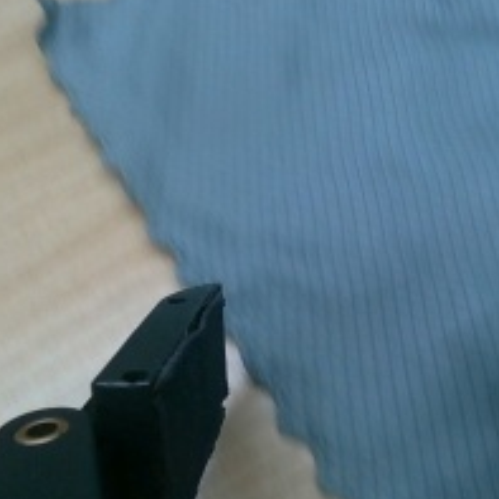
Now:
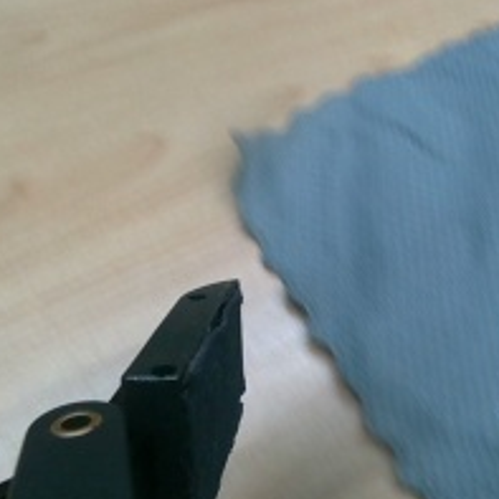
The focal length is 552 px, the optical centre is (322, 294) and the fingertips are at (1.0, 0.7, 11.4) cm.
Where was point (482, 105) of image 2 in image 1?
out of view
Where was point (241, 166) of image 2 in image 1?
[44, 21]
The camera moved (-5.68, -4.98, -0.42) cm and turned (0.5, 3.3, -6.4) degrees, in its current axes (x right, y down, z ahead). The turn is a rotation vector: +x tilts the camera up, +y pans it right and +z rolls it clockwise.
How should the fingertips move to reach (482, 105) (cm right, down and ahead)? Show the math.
In image 1: out of view, so can't triangulate
Depth by eye ≈ 19.1 cm
Right of the camera = (x − centre x) × depth / focal length = (482 − 322) × 19.1 / 552 = 5.5 cm
Down from the camera = (y − centre y) × depth / focal length = (105 − 294) × 19.1 / 552 = -6.5 cm
Offset = (right, down, depth) − fingertips = (5.5, -6.5, 19.1) − (1.0, 0.7, 11.4) = (4.5, -7.2, 7.7) cm
If I closed now, would that point be between the fingertips? no
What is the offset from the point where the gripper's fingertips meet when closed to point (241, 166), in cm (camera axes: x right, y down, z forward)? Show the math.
In image 1: (44, 21)
Lens distortion: small
Corrected for the turn = (44, 21) rotated by (-0.5, -3.3, 6.4) degrees = (38, -13)
Parallax in x = 38 − 241 = -203 px
Pixels from centre = 38 − 322 = -284 px
Depth = (focal length × move right − pixels from centre × move ahead) / parallax = (552 × (-5.68) − (-284) × (-0.42)) / (-203) = (-3135.36 − 119.28) / (-203) = -3254.64 / (-203) = 16.0 cm
Right of the camera = (x − centre x) × depth / focal length = (241 − 322) × 16.0 / 552 = -2.3 cm
Down from the camera = (y − centre y) × depth / focal length = (166 − 294) × 16.0 / 552 = -3.7 cm
Offset = (right, down, depth) − fingertips = (-2.3, -3.7, 16.0) − (1.0, 0.7, 11.4) = (-3.3, -4.4, 4.6) cm
If I closed now, would that point be between the fingertips? no
